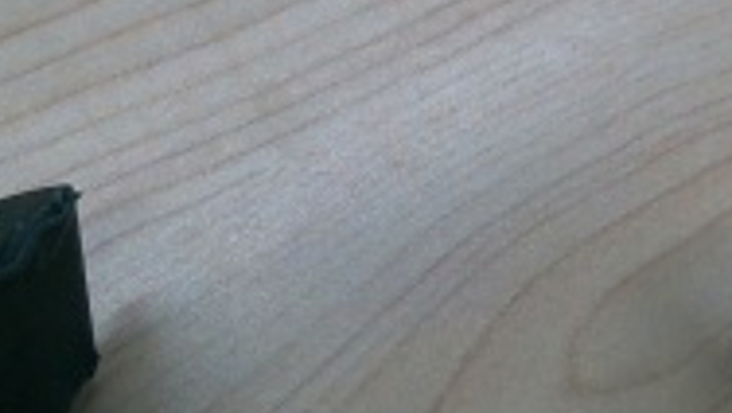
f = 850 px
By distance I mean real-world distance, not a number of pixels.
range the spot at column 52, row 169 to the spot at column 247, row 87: 29 mm
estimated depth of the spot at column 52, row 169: 114 mm
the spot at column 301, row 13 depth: 127 mm
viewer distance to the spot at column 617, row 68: 123 mm
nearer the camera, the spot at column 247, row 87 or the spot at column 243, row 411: the spot at column 243, row 411
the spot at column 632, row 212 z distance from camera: 112 mm
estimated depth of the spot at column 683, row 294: 107 mm
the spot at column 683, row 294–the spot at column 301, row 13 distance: 67 mm
